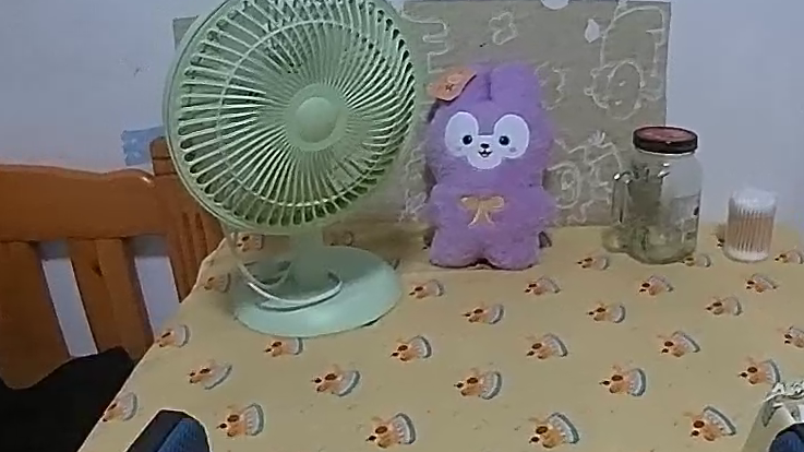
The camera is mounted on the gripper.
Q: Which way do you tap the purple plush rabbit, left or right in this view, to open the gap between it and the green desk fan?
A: right
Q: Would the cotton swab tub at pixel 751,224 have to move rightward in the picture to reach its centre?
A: no
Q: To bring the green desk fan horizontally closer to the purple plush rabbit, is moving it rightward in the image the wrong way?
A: no
